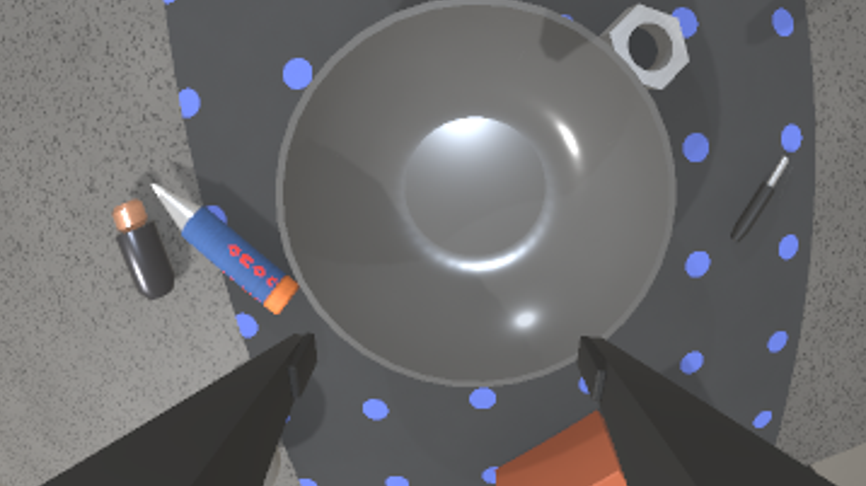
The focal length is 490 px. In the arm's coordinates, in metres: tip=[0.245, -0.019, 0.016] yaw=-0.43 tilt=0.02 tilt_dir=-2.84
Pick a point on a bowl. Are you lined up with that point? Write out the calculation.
Bowl: pixel (475, 192)
Where the gripper would land: (452, 229)
Error right in the image ≈ 0.010 m
Error up in the image ≈ 0.018 m
Image right, in the arm's axes = (cos(yaw), sin(yaw)) = (cos(-0.43), sin(-0.43)) = (0.909, -0.417)
Image up, in the arm's axes = (-sin(yaw), cos(yaw)) = (0.417, 0.909)
Move = error right · image right + error up · image up = 0.010 · (0.909, -0.417) + 0.018 · (0.417, 0.909) = (0.017, 0.012) m
Goal = tip + move = (0.245, -0.019) + (0.017, 0.012) = (0.262, -0.007) m
Distance to move = √(0.017² + 0.012²) = 0.021 m
Lined up (within 0.02 m)? 0.021 ≥ 0.02, so no
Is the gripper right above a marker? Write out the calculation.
Marker: pixel (231, 252)
Where the gripper would land: (452, 229)
Error right in the image ≈ -0.101 m
Error up in the image ≈ -0.008 m
Image right, in the arm's axes = (cos(yaw), sin(yaw)) = (cos(-0.43), sin(-0.43)) = (0.909, -0.417)
Image up, in the arm's axes = (-sin(yaw), cos(yaw)) = (0.417, 0.909)
Move = error right · image right + error up · image up = -0.101 · (0.909, -0.417) + (-0.008) · (0.417, 0.909) = (-0.095, 0.035) m
Goal = tip + move = (0.245, -0.019) + (-0.095, 0.035) = (0.150, 0.016) m
Distance to move = √((-0.095)² + 0.035²) = 0.101 m
Lined up (within 0.02 m)? 0.101 ≥ 0.02, so no
